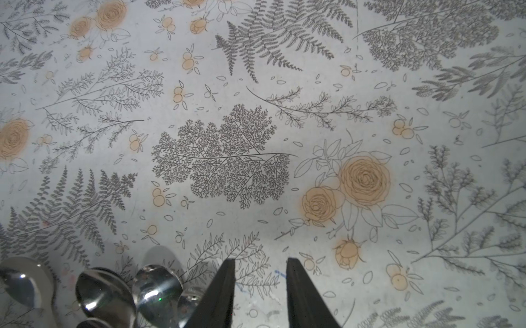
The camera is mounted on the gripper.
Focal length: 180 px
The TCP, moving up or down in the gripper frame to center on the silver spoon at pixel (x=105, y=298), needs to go 6.5 centimeters down.
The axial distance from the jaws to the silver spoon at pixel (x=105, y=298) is 2.1 centimeters.
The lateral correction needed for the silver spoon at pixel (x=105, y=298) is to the left.
